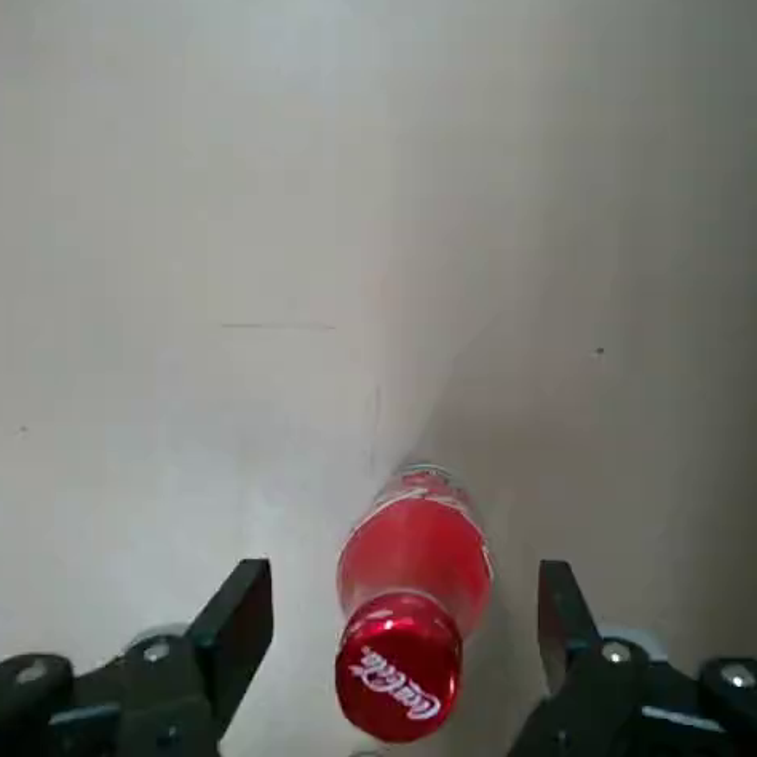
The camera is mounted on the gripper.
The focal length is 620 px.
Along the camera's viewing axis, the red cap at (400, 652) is 5.0 inches out.
